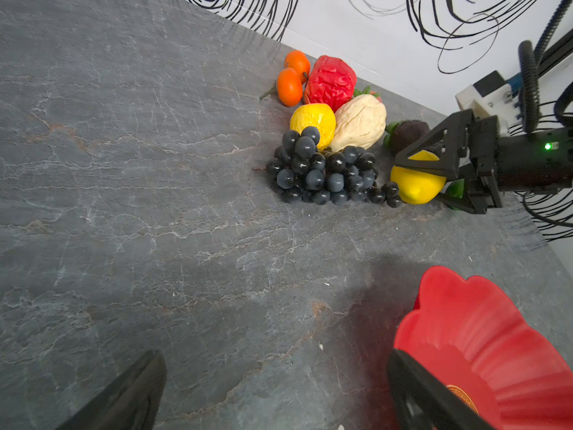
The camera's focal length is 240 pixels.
Prompt: how much do we shift the wrist sideways to center the fingers on the fruit bowl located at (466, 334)
Reply in plain English.
Response: The lateral move that lines the hand up with the fruit bowl is 207 mm right.

Prompt: In order to align with the lemon located at (314, 114), should the arm translate left or right? Reply in plain English.
Response: With the gripper as reference, the lemon located at (314, 114) sits to the right.

Prompt: How far forward along the gripper's axis does the lemon located at (314, 114) sit relative to the gripper's fingertips? Reply in plain English.
Response: Ignoring sideways offset, the lemon located at (314, 114) is ahead of the fingertips along the approach axis by 236 mm.

Prompt: If the hand keeps moving straight where it points, how far until the fingertips are level with the fruit bowl? Reply in plain English.
Response: In the pointing direction, the distance still to close between the jaws and the fruit bowl is 121 mm.

Prompt: Would you say the end effector should go up or down, in its camera view, to point directly at the lemon located at (314, 114)? Reply in plain English.
Response: As shown by the wrist cam, the gripper reaches the lemon located at (314, 114) in aim by moving up.

